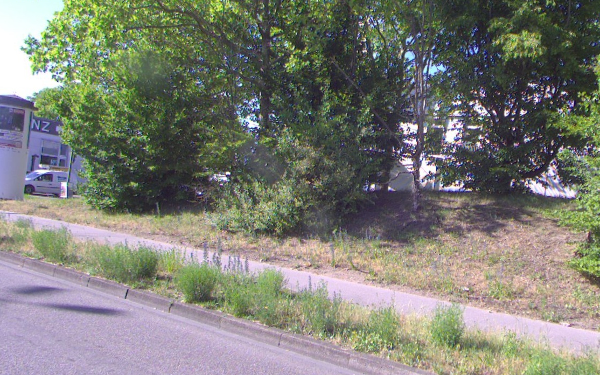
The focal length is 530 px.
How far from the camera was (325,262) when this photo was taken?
11.9 metres

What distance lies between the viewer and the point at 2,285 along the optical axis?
834 centimetres

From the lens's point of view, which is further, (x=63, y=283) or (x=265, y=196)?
(x=265, y=196)

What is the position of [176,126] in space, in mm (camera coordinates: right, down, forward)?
(-3741, -1800, 17452)

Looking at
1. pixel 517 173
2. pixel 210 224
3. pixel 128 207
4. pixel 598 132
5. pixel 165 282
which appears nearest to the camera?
pixel 165 282

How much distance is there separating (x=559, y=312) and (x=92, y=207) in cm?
1608

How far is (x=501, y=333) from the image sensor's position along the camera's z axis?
6.19m

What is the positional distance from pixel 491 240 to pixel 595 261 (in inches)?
110

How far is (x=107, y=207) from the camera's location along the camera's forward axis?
60.4 feet

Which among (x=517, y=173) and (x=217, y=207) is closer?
(x=517, y=173)

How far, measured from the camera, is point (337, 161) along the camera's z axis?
49.7 feet

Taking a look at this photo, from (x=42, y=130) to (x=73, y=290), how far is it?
5383 cm

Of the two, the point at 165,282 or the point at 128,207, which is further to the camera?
the point at 128,207

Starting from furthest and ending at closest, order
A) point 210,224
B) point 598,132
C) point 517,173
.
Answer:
point 210,224 > point 517,173 > point 598,132

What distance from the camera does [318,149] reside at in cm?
1475

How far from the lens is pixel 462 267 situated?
1083cm

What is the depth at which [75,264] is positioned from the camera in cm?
984

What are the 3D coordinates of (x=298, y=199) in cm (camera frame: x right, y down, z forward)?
(0, 30, 1400)

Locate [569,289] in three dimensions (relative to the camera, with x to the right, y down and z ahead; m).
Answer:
(5.06, 1.82, 9.31)

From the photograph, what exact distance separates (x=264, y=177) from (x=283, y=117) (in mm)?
2657

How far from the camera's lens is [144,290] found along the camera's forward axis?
8.33 meters

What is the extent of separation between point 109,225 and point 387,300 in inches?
418

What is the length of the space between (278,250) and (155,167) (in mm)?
5798
